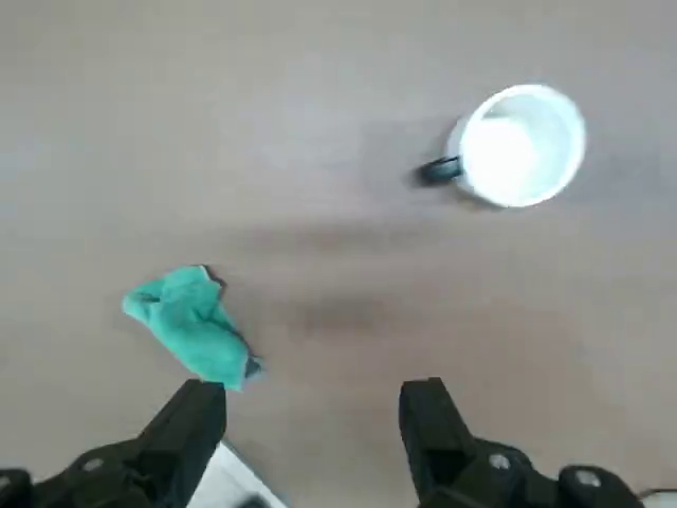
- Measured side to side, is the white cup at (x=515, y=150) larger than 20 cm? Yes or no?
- No
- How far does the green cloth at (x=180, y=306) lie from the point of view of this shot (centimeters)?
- Close to 41.2 cm.
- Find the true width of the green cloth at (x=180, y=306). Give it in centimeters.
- Somewhere near 7.0 cm.
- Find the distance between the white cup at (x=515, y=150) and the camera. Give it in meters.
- Looks like 0.393 m.
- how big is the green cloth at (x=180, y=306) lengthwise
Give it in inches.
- Roughly 5.3 in at its longest.
